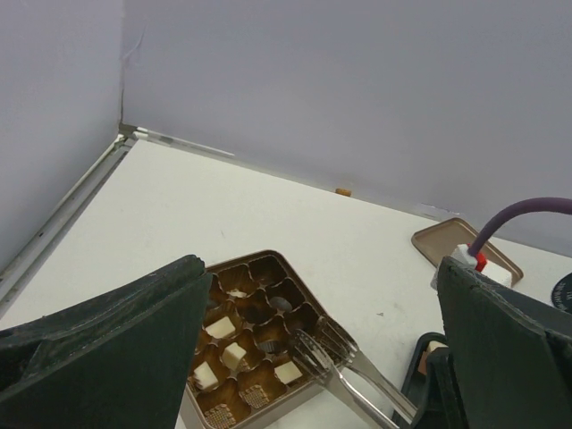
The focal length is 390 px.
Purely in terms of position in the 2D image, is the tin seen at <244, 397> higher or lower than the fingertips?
In the 2D image, the tin seen at <244, 397> appears lower than the fingertips.
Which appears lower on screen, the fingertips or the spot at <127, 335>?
The spot at <127, 335> is lower in the image.
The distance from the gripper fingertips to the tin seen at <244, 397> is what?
The tin seen at <244, 397> is 31.0 cm away.
